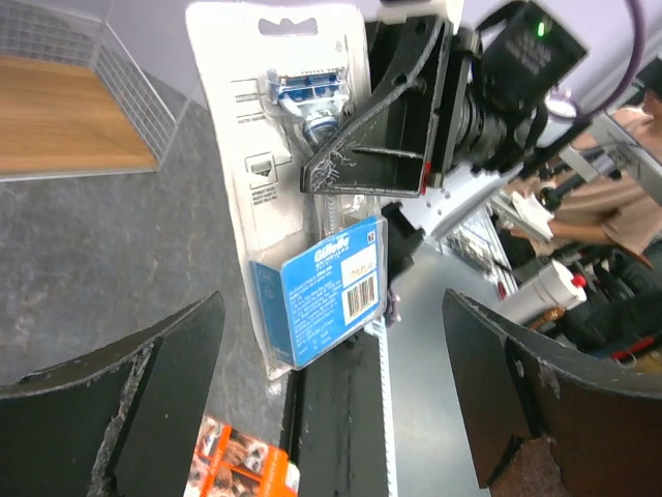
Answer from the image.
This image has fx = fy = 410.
How far apart are the blue-labelled pack at <325, 296> and the spot at pixel <399, 205> in real space, point to point?
Options: 46.5 cm | 31.3 cm
31.3 cm

Can you tell how far the spot at pixel <525, 229> is from the camera?
Options: 138.9 cm | 263.3 cm
138.9 cm

Pick the farther one: the blue-labelled pack at <325, 296> or the spot at pixel <399, 205>.
Options: the blue-labelled pack at <325, 296> | the spot at pixel <399, 205>
the spot at pixel <399, 205>

whether the spot at pixel <354, 58> is farther from the viewer than the spot at pixel <251, 451>
Options: No | Yes
No

Given the spot at pixel <89, 267> and the spot at pixel <605, 383>, return the one farther from the camera.
Options: the spot at pixel <89, 267> | the spot at pixel <605, 383>
the spot at pixel <89, 267>

Depth estimate for the spot at pixel <130, 113>, please.
Options: 55.0 cm | 107.9 cm | 211.9 cm | 415.9 cm
55.0 cm

